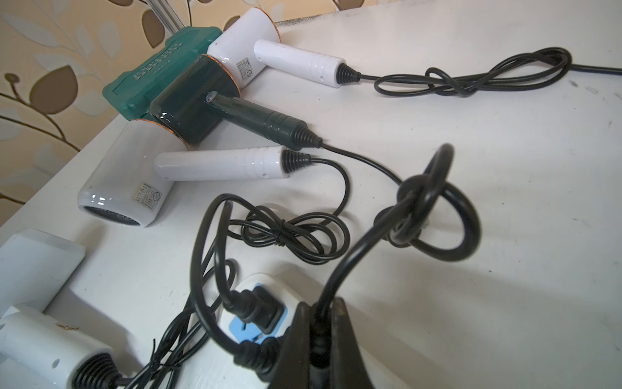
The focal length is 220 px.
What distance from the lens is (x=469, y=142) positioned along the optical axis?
19.6 cm

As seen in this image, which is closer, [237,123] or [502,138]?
[502,138]

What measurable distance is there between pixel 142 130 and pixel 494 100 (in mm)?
386

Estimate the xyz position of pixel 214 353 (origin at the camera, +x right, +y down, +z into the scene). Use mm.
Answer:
(-81, 121, 174)

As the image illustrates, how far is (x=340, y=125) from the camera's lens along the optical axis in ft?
0.849

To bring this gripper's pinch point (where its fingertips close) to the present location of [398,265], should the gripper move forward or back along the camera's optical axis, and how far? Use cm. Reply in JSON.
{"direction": "forward", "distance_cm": 6.9}

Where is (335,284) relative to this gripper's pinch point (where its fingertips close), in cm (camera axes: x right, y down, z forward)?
(0.8, -1.2, 0.3)

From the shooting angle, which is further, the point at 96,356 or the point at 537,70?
the point at 537,70

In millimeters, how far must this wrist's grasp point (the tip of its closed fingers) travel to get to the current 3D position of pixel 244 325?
83

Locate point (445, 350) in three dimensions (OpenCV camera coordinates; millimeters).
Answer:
(78, 91, 132)

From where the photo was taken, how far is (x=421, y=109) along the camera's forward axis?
0.233 m

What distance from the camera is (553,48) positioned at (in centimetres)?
20.4

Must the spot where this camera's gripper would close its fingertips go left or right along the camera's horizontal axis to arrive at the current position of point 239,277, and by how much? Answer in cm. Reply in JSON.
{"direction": "left", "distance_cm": 7.0}

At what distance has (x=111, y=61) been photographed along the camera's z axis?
53.5cm

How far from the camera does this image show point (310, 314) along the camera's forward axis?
0.090 metres

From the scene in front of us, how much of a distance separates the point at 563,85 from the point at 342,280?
10.58 inches

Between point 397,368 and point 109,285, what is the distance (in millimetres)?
301

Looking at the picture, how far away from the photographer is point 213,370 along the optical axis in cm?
16.8

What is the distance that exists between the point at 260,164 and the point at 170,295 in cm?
14.8

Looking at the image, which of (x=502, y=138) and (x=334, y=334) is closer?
(x=334, y=334)

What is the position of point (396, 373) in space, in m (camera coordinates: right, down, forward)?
(0.050, 0.105, 0.135)

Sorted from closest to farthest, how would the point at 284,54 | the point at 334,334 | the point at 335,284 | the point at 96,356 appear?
the point at 334,334 < the point at 335,284 < the point at 96,356 < the point at 284,54

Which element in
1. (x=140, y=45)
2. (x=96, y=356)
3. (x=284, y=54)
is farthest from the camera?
(x=140, y=45)

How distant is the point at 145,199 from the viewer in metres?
0.250

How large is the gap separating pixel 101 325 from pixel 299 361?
0.895ft

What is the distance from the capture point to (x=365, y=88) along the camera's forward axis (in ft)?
0.922

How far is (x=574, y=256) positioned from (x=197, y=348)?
27.3cm
